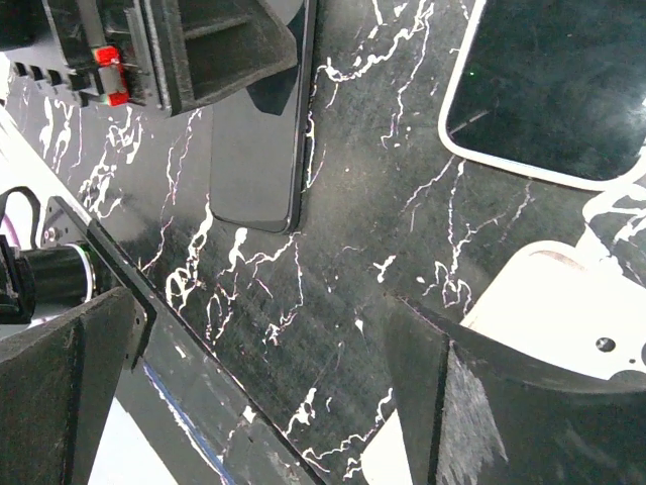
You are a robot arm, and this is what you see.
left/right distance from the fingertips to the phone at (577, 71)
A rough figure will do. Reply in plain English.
12cm to the right, more or less.
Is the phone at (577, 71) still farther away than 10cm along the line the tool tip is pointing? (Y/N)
N
